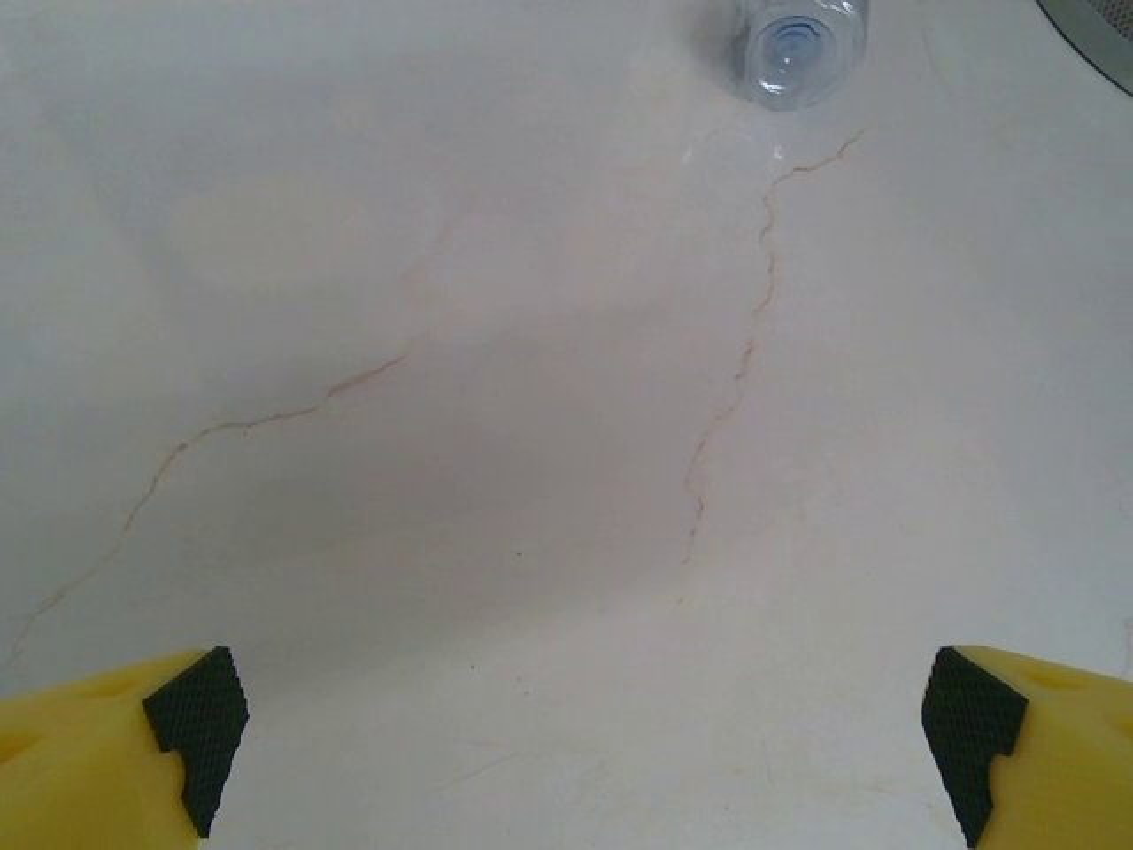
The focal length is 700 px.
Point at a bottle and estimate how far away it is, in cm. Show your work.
Pixel: (801, 45)
Endpoints: (739, 54), (861, 54)
Apparent size = 861 − 739 = 122 px
Real size ≈ 4.8 cm
Distance from the camera = focal length × real size / apparent size = 700 × 4.8 / 122 = 27.5 cm
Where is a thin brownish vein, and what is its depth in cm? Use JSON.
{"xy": [694, 477], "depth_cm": 23.0}
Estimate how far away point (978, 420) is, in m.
0.263
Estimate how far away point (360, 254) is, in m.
0.234
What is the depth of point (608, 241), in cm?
25.7
